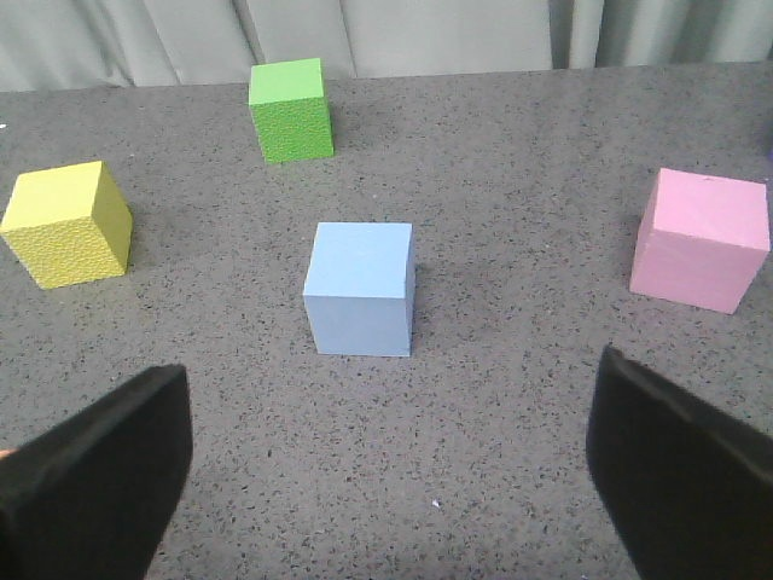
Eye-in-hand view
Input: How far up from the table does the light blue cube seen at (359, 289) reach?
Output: 2.4 in
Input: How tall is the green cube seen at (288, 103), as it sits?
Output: 2.4 in
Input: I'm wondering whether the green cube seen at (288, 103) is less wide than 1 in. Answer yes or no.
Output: No
